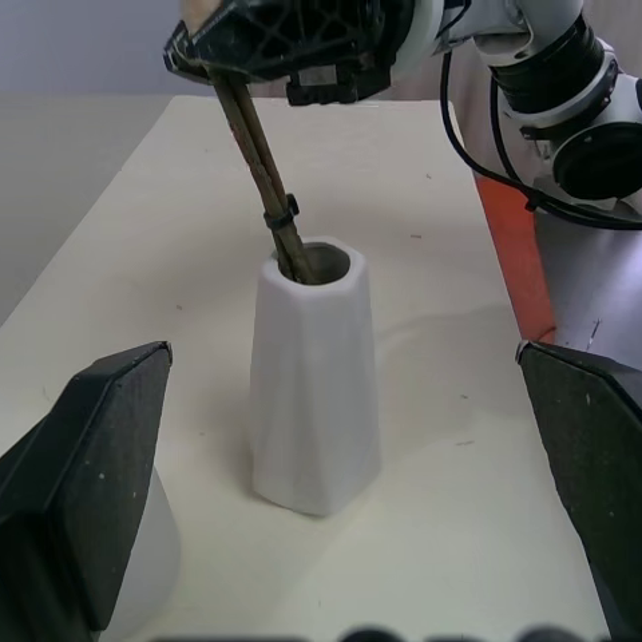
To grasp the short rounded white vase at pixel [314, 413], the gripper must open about five centimetres.
